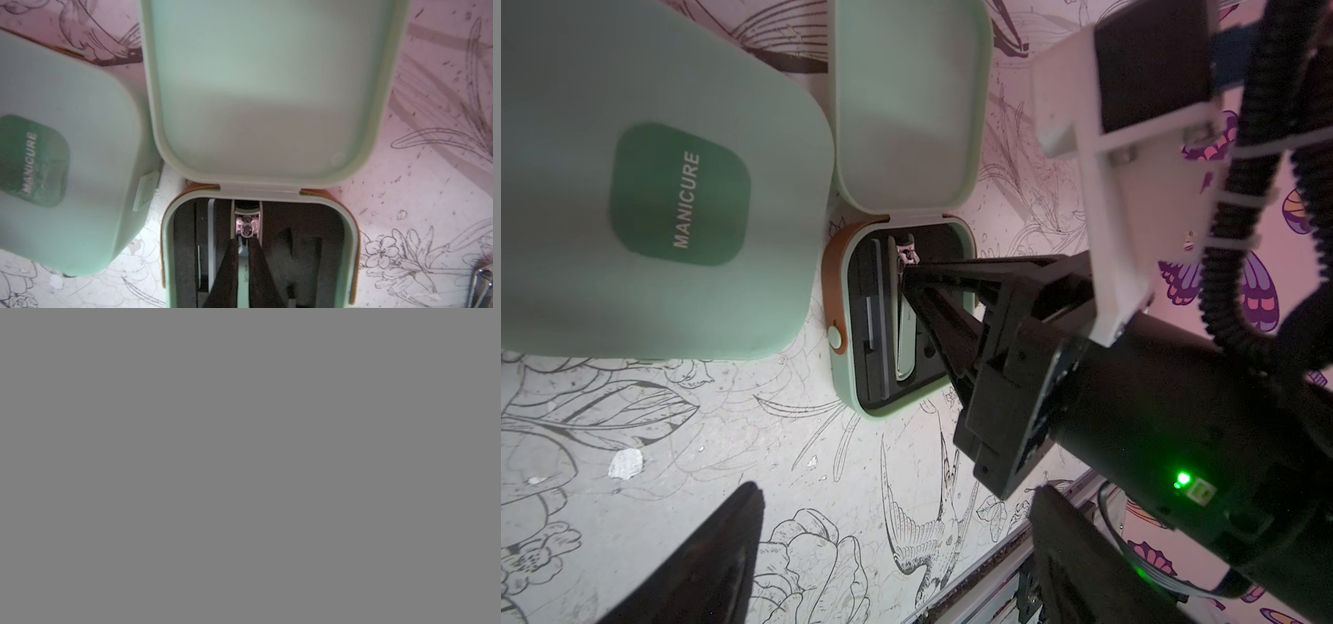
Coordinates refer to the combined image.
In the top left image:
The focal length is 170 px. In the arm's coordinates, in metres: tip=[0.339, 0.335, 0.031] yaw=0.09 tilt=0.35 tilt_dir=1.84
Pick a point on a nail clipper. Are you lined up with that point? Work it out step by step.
Nail clipper: pixel (246, 225)
Where the gripper would land: (244, 245)
Error right in the picture ≈ 0.001 m
Error up in the picture ≈ 0.011 m
Picture right, in the arm's axes = (cos(yaw), sin(yaw)) = (cos(0.09), sin(0.09)) = (0.996, 0.090)
Picture up, in the arm's axes = (-sin(yaw), cos(yaw)) = (-0.090, 0.996)
Move = error right × picture right + error up × picture up = 0.001 × (0.996, 0.090) + 0.011 × (-0.090, 0.996) = (0.000, 0.011) m
Target = tip + move = (0.339, 0.335) + (0.000, 0.011) = (0.339, 0.346) m
Distance to move = √(0.000² + 0.011²) = 0.011 m
Lined up (within 0.02 m)? 0.011 < 0.02, so yes
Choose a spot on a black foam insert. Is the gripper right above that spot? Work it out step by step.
Black foam insert: pixel (294, 253)
Where the gripper would land: (244, 245)
Error right in the picture ≈ 0.028 m
Error up in the picture ≈ -0.008 m
Picture right, in the arm's axes = (cos(yaw), sin(yaw)) = (cos(0.09), sin(0.09)) = (0.996, 0.090)
Picture up, in the arm's axes = (-sin(yaw), cos(yaw)) = (-0.090, 0.996)
Move = error right × picture right + error up × picture up = 0.028 × (0.996, 0.090) + (-0.008) × (-0.090, 0.996) = (0.029, -0.005) m
Target = tip + move = (0.339, 0.335) + (0.029, -0.005) = (0.368, 0.330) m
Distance to move = √(0.029² + (-0.005)²) = 0.029 m
Lined up (within 0.02 m)? 0.029 ≥ 0.02, so no
